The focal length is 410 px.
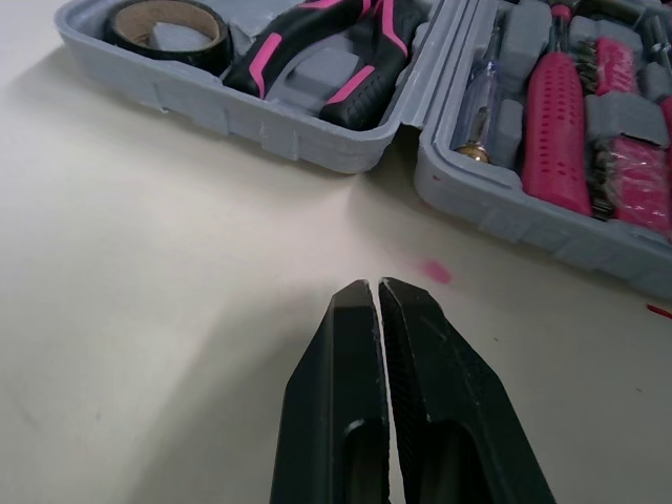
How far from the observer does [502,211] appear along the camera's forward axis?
121 mm

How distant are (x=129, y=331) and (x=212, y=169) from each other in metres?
0.056

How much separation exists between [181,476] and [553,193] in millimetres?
123

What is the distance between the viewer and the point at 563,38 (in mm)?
195

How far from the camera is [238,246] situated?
4.61 inches

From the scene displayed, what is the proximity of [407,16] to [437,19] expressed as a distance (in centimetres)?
1.4

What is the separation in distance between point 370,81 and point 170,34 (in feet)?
0.238

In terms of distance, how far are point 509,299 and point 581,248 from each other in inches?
1.05

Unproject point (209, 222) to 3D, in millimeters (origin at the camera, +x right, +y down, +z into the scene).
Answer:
(-37, -9, 120)

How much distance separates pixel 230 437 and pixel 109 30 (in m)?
0.131

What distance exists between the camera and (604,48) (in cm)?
18.7

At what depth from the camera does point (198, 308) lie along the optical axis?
0.106m

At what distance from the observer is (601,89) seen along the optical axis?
0.170 m

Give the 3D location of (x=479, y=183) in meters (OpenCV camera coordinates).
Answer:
(0.041, -0.020, 0.119)

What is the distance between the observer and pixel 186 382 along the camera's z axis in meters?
0.096

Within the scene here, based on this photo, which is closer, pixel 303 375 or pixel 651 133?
pixel 303 375

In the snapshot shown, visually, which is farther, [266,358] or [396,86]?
[396,86]

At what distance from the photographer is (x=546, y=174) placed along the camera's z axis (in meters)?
0.131

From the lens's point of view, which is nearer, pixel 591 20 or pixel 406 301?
pixel 406 301

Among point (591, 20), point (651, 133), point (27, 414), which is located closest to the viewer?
point (27, 414)

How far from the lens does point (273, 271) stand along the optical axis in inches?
4.51

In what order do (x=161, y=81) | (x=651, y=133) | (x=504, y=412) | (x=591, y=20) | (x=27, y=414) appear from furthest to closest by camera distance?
(x=591, y=20)
(x=651, y=133)
(x=161, y=81)
(x=27, y=414)
(x=504, y=412)

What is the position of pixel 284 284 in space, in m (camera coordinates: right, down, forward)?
(-0.015, 0.009, 0.113)
